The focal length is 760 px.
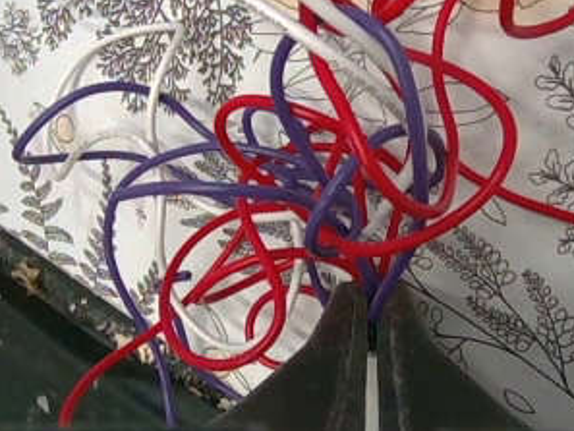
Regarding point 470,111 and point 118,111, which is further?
point 118,111

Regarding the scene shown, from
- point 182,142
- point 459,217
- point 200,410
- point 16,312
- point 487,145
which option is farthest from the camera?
point 16,312

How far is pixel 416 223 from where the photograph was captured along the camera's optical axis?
12.1cm

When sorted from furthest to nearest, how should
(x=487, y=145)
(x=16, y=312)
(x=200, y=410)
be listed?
1. (x=16, y=312)
2. (x=200, y=410)
3. (x=487, y=145)

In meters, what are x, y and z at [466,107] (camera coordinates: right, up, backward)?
(0.033, 0.020, -0.136)

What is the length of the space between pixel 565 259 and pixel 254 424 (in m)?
0.072

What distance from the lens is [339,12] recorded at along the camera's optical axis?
10.7 centimetres

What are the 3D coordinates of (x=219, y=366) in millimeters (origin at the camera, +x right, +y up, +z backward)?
(-14, -32, -166)

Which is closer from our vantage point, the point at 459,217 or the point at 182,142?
the point at 459,217

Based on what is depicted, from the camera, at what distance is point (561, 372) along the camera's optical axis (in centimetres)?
13.3

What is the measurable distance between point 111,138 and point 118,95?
0.011 meters

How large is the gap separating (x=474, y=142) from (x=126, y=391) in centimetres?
12.8

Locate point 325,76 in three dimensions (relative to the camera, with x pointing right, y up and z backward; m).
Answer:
(0.006, 0.023, -0.123)

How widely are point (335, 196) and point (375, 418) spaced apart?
0.155 ft

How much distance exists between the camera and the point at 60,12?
19.9 centimetres

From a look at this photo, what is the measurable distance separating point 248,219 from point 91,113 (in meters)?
0.069

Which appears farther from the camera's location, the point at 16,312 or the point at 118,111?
the point at 16,312

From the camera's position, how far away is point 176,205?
185 millimetres

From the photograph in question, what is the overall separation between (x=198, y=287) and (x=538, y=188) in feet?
0.259

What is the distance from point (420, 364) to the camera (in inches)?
3.93

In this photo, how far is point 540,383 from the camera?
13.6cm

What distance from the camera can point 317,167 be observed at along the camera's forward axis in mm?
136

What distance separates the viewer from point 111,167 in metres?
0.197
